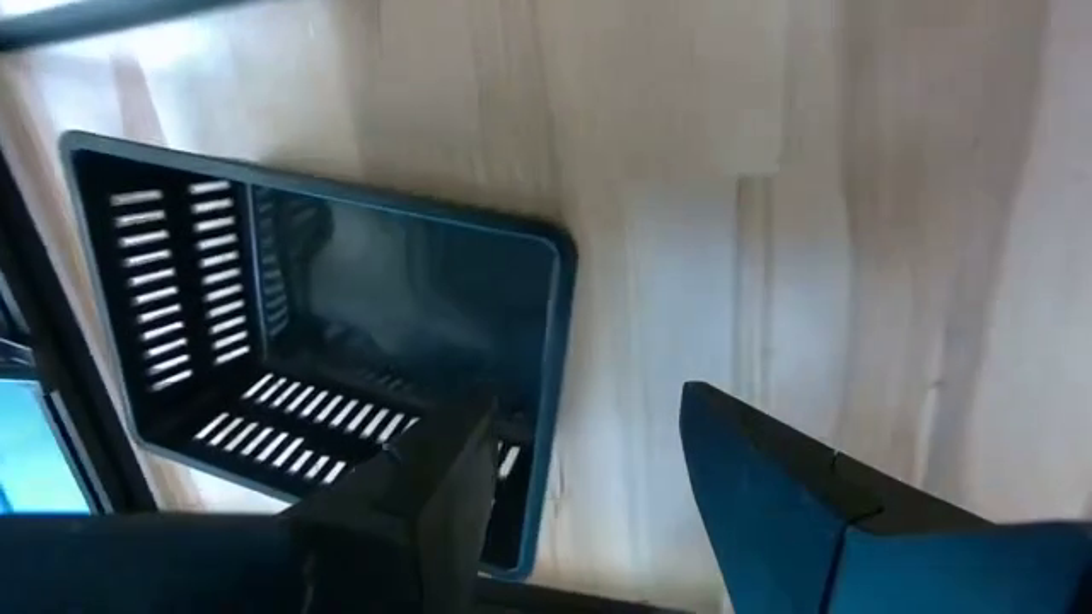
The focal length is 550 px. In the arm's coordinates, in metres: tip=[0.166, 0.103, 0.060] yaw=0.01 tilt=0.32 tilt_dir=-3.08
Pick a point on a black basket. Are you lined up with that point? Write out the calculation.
Black basket: pixel (328, 307)
Where the gripper would land: (659, 286)
Gap right in the picture ≈ -0.128 m
Gap up in the picture ≈ -0.020 m
Picture right, in the arm's axes = (cos(yaw), sin(yaw)) = (cos(0.01), sin(0.01)) = (1.000, 0.010)
Picture up, in the arm's axes = (-sin(yaw), cos(yaw)) = (-0.010, 1.000)
Move = gap right * picture right + gap up * picture up = -0.128 * (1.000, 0.010) + (-0.020) * (-0.010, 1.000) = (-0.128, -0.021) m
Target = tip + move = (0.166, 0.103) + (-0.128, -0.021) = (0.038, 0.082) m
Distance to move = sqrt((-0.128)^2 + (-0.021)^2) = 0.130 m
Lined up (within 0.02 m)? 0.130 >= 0.02, so no
